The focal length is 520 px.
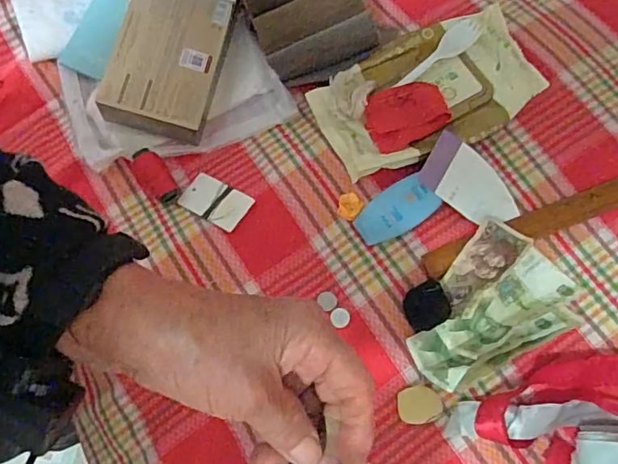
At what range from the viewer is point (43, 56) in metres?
0.57

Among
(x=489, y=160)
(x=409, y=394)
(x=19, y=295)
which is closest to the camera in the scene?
(x=19, y=295)

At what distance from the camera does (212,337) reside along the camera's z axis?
239mm

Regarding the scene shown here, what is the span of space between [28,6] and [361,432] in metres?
0.57

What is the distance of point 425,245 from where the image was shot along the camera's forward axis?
496 millimetres

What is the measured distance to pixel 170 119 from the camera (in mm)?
510

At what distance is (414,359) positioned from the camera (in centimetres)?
46.1

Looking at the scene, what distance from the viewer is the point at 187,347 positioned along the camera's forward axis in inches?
9.29

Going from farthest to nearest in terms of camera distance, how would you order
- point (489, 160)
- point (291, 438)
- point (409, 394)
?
1. point (489, 160)
2. point (409, 394)
3. point (291, 438)

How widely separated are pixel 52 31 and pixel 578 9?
0.58 m

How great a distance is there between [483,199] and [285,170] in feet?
0.64

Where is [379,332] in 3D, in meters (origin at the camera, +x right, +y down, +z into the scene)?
(0.064, 0.091, 0.475)

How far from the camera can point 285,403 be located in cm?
25.9

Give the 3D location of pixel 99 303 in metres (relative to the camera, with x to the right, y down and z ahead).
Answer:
(-0.095, 0.032, 0.237)

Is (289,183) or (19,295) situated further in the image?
(289,183)

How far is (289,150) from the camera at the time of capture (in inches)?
21.09

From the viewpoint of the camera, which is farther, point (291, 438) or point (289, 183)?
point (289, 183)

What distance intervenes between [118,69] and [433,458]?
463 mm

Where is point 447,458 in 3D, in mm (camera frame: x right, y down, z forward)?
(117, 191, 442)

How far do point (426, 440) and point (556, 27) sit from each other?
450 millimetres

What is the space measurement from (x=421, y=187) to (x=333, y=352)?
0.28 m

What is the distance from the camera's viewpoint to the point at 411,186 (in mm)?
502

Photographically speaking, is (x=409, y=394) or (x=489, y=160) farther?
(x=489, y=160)
